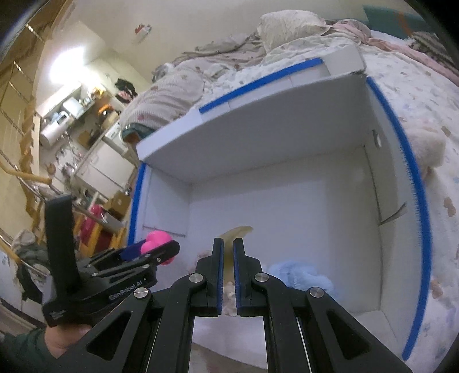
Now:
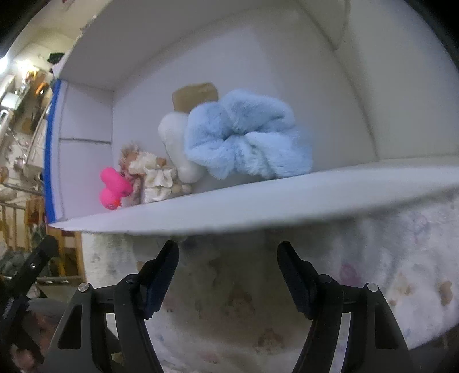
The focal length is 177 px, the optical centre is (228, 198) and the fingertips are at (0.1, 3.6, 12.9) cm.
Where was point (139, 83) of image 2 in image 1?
[219, 195]
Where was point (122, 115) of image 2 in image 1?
[200, 216]
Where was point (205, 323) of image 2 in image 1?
out of view
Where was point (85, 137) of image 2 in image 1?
[165, 229]
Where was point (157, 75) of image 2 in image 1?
[237, 197]
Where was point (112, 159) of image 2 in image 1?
[185, 252]
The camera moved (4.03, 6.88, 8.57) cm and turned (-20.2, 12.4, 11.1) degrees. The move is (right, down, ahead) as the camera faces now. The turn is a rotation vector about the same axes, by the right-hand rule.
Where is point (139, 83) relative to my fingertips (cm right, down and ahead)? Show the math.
In image 1: (219, 195)
Lens distortion: too large to triangulate
Depth ≈ 19.5 cm
Right of the camera ≈ -13.1 cm
Down from the camera ≈ -17.1 cm
From the fingertips = (right, down, depth) − fingertips = (-13.1, -17.1, 19.5) − (0.1, 3.6, 12.9) = (-13.2, -20.7, 6.6) cm
Between the fingers? no
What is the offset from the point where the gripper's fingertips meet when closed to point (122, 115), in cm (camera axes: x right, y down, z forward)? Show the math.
In image 1: (200, 216)
Lens distortion: too large to triangulate
Depth ≈ 21.6 cm
Right of the camera ≈ -16.4 cm
Down from the camera ≈ -12.9 cm
From the fingertips = (right, down, depth) − fingertips = (-16.4, -12.9, 21.6) − (0.1, 3.6, 12.9) = (-16.5, -16.5, 8.7) cm
Between the fingers? no
